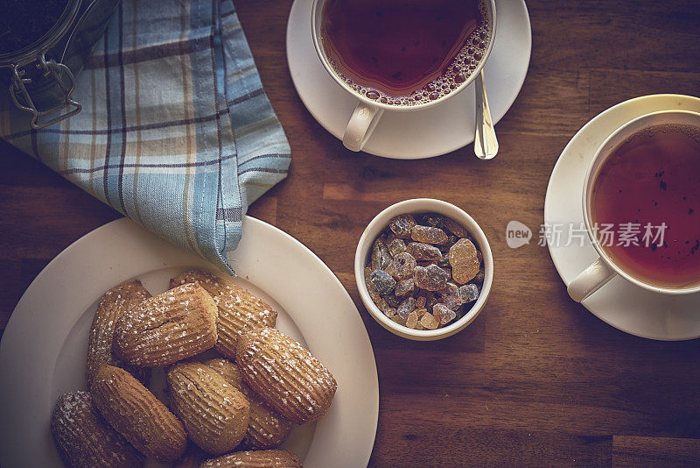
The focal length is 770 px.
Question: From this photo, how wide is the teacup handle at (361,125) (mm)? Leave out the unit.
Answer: 15

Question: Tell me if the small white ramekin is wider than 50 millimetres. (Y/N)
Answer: Y

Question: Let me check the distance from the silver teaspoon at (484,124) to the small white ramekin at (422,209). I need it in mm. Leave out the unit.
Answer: 65

